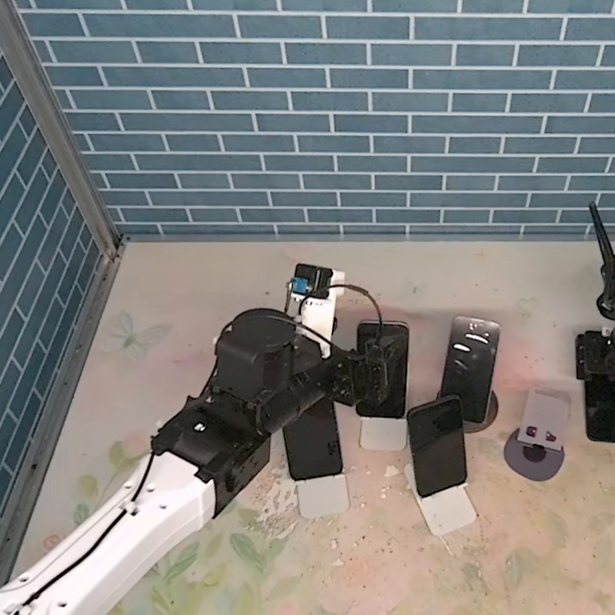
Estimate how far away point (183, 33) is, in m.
0.975
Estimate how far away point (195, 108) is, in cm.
107.0
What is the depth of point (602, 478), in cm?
94.7
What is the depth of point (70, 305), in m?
1.157
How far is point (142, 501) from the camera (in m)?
0.513
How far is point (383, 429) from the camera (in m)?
0.987
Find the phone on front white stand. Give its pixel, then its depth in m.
(440, 462), 0.901 m
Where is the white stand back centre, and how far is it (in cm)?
(386, 433), 98.0 cm
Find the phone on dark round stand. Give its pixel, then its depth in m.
(472, 362), 0.953 m
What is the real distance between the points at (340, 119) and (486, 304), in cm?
39.2
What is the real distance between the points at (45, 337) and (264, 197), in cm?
42.7
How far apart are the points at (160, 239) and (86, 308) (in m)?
0.187
